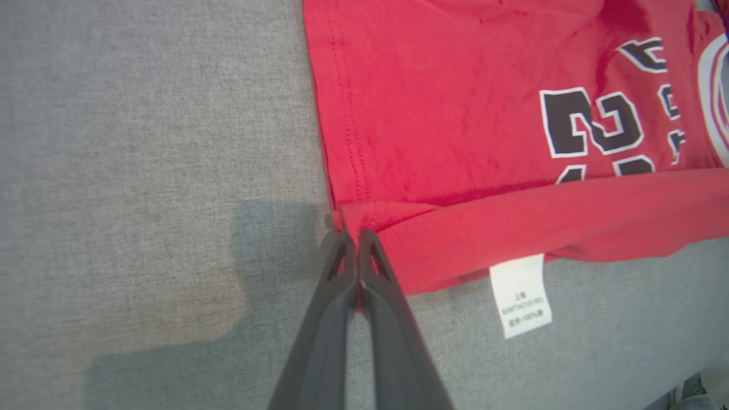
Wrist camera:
Estimate how far from the lens the point at 198,216 is. [cm]
11.6 cm.

Which of these is closer to the viewer: the point at 596,198 or the point at 119,353?
The point at 119,353.

Estimate the camera's range to the point at 221,192. [cm]
11.9 cm.

